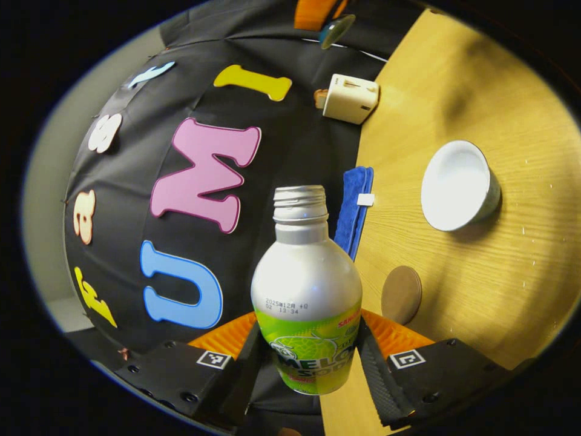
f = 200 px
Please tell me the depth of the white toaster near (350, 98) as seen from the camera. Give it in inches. 15.3 in.
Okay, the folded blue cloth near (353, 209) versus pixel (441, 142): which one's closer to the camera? Pixel (441, 142).
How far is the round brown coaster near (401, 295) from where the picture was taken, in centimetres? 20.2 cm.
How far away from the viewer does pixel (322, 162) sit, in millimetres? 518 mm.
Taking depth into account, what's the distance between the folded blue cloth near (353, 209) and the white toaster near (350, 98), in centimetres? 33.4 cm.
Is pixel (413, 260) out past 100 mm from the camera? Yes.
